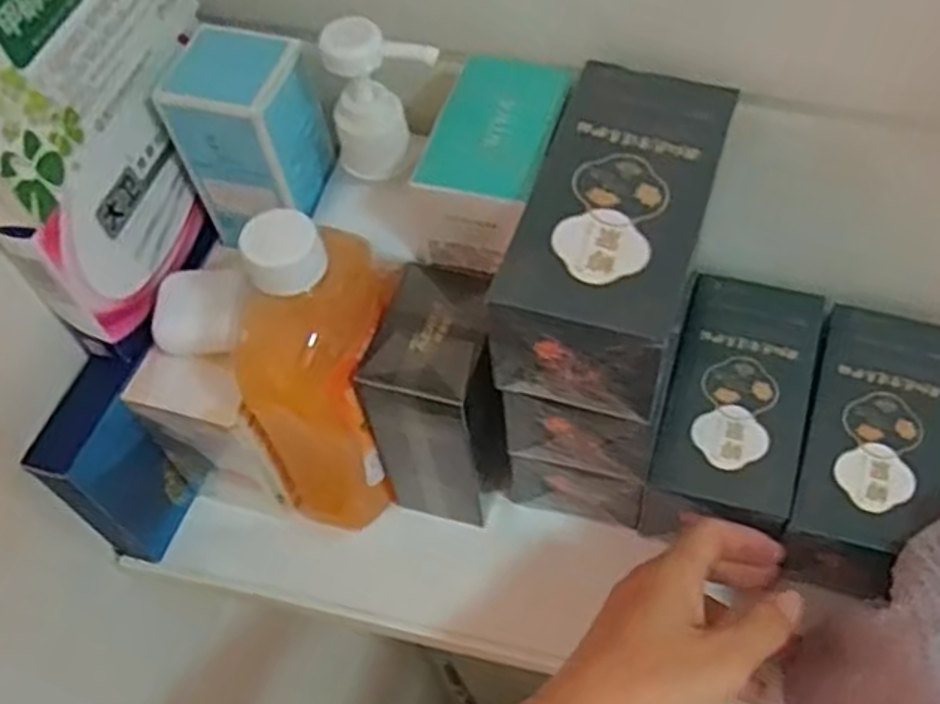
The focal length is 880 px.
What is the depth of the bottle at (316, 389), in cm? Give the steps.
Opposite edges: (324, 227), (316, 521)
True span ≈ 13.4 cm
Apparent span = √((324 - 316)² + (521 - 227)²) = 294 px
Distance from the camera = focal length · true span / apparent span = 880 · 13.4 / 294 = 40.1 cm
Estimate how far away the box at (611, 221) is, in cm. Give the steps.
Opposite edges: (646, 72), (559, 403)
True span ≈ 13.8 cm
Apparent span = √((646 - 559)² + (403 - 72)²) = 342 px
Distance from the camera = focal length · true span / apparent span = 880 · 13.8 / 342 = 35.5 cm
